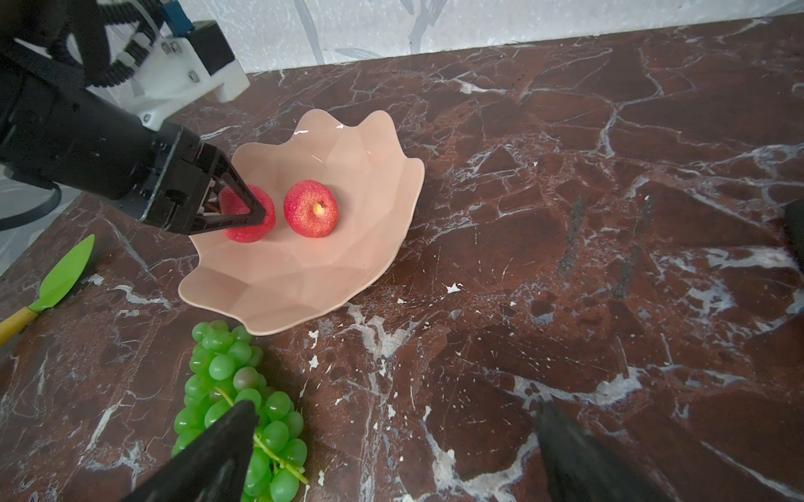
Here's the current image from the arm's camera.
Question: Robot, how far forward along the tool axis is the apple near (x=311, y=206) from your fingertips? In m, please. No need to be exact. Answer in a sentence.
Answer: Only counting the approach direction, the apple near (x=311, y=206) is forward of the fingertip plane by 0.22 m.

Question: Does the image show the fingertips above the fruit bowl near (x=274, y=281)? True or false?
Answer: False.

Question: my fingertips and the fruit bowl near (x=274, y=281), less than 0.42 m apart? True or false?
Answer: true

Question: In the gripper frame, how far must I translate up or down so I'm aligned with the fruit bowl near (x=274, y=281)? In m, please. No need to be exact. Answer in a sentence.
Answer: The TCP, moving up or down in the gripper frame to center on the fruit bowl near (x=274, y=281), needs to go 0.07 m down.

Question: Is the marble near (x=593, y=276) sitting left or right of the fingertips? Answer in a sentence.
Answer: To bring the tool in line with the marble near (x=593, y=276), nudge it right.

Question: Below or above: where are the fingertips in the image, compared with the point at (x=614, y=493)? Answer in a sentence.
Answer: The fingertips appear above the point at (x=614, y=493) in the image.

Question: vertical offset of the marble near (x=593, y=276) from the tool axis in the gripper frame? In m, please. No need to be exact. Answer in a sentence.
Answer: For the arm to point straight at the marble near (x=593, y=276), its up/down shift in the gripper's frame is 0.04 m down.

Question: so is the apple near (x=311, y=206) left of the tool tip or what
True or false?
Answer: true

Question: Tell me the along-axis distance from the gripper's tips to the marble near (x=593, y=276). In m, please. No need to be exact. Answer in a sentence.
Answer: The approach depth from the fingertips to the marble near (x=593, y=276) is about 0.14 m.

